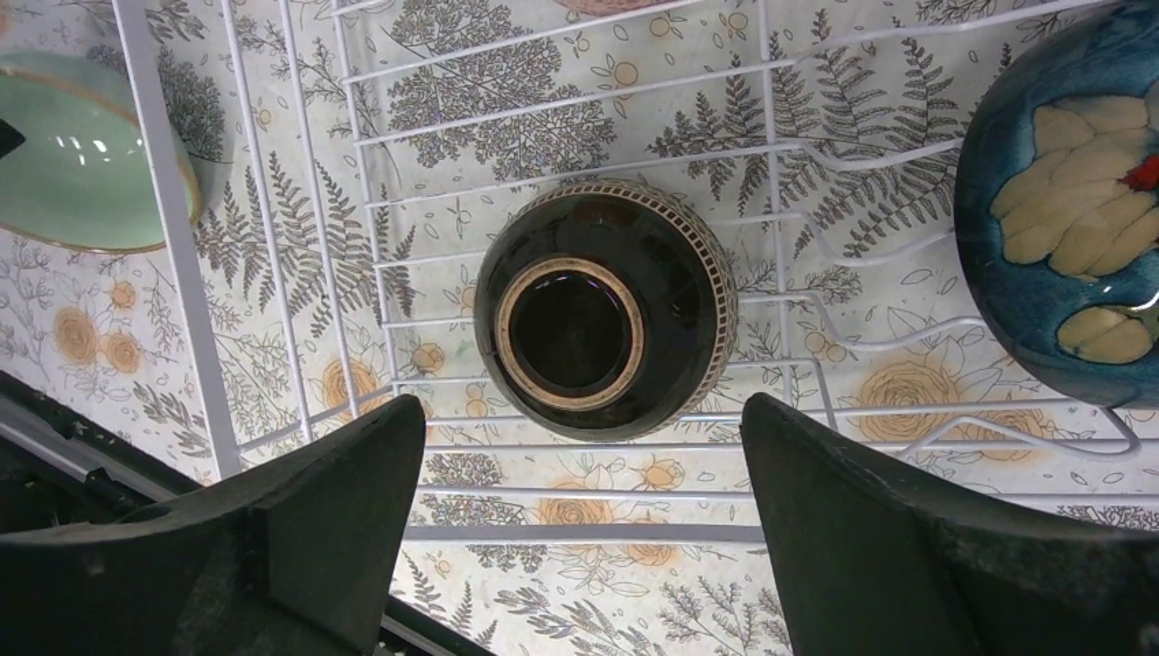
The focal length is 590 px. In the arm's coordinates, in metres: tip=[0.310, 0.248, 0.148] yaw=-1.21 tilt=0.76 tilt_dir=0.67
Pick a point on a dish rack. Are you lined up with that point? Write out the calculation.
Dish rack: pixel (1096, 450)
Where the gripper would land, going straight down: (628, 362)
Gap right in the picture ~ 0.182 m
Gap up in the picture ~ -0.046 m
Picture right, in the arm's axes = (cos(yaw), sin(yaw)) = (cos(-1.21), sin(-1.21)) = (0.353, -0.936)
Picture up, in the arm's axes = (-sin(yaw), cos(yaw)) = (0.936, 0.353)
Move = gap right * picture right + gap up * picture up = 0.182 * (0.353, -0.936) + (-0.046) * (0.936, 0.353) = (0.021, -0.187) m
Goal = tip + move = (0.310, 0.248) + (0.021, -0.187) = (0.331, 0.061) m
Distance to move = sqrt(0.021**2 + (-0.187)**2) = 0.188 m
Lined up (within 0.02 m)? 0.188 >= 0.02, so no
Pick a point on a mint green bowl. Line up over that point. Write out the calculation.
Mint green bowl: pixel (78, 197)
Where the gripper would land, going straight down: (628, 362)
Gap right in the picture ~ -0.331 m
Gap up in the picture ~ 0.067 m
Picture right, in the arm's axes = (cos(yaw), sin(yaw)) = (cos(-1.21), sin(-1.21)) = (0.353, -0.936)
Picture up, in the arm's axes = (-sin(yaw), cos(yaw)) = (0.936, 0.353)
Move = gap right * picture right + gap up * picture up = -0.331 * (0.353, -0.936) + 0.067 * (0.936, 0.353) = (-0.054, 0.333) m
Goal = tip + move = (0.310, 0.248) + (-0.054, 0.333) = (0.256, 0.581) m
Distance to move = sqrt((-0.054)**2 + 0.333**2) = 0.337 m
Already lined up (within 0.02 m)? 0.337 >= 0.02, so no
